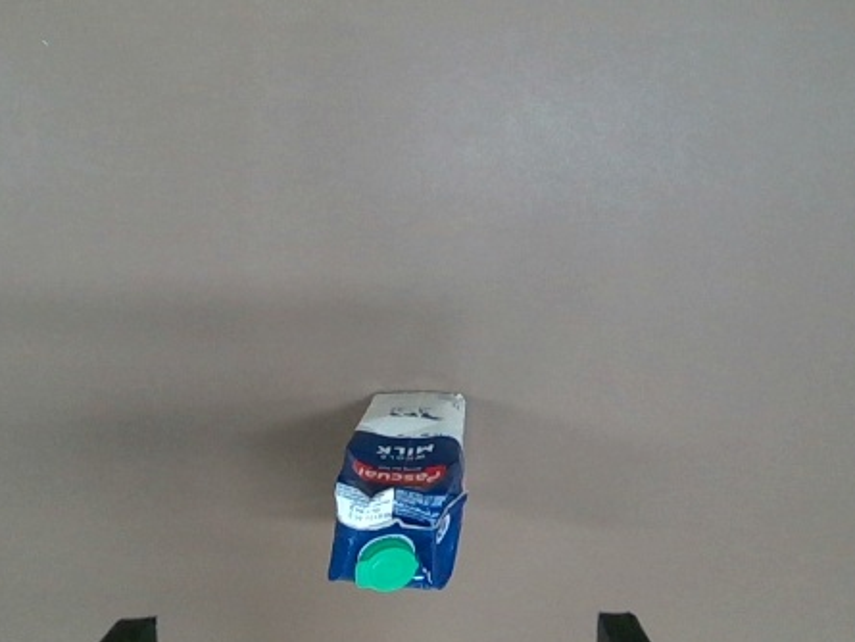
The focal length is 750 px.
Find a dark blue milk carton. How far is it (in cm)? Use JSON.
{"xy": [398, 493], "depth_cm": 40.4}
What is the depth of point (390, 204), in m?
0.57
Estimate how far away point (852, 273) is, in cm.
57.9
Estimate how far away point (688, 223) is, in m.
0.57
